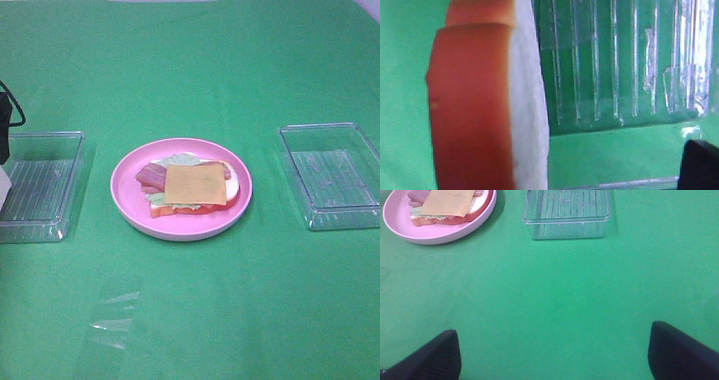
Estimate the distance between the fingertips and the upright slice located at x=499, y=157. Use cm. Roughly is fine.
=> 3 centimetres
